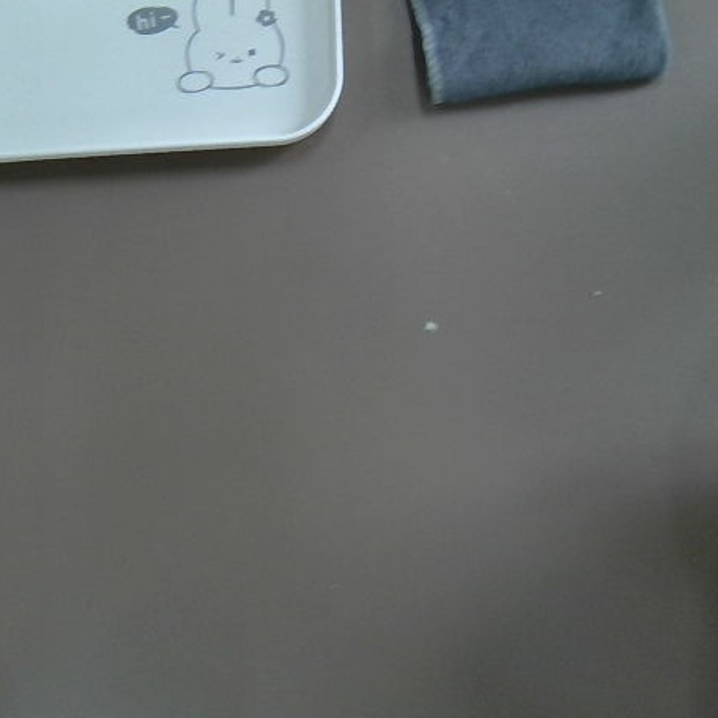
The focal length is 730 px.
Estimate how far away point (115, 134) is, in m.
0.394
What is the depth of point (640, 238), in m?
0.367
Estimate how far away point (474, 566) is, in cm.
35.3
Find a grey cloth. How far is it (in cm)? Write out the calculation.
Position in the image: (506, 25)
Endpoints: (420, 33), (660, 6)
Size in the image = √((660 − 420)² + (33 − 6)²) = 242 px
Real size ≈ 12.2 cm
Depth = focal length × real size ÷ size in the image = 730 × 12.2 ÷ 242 = 36.8 cm
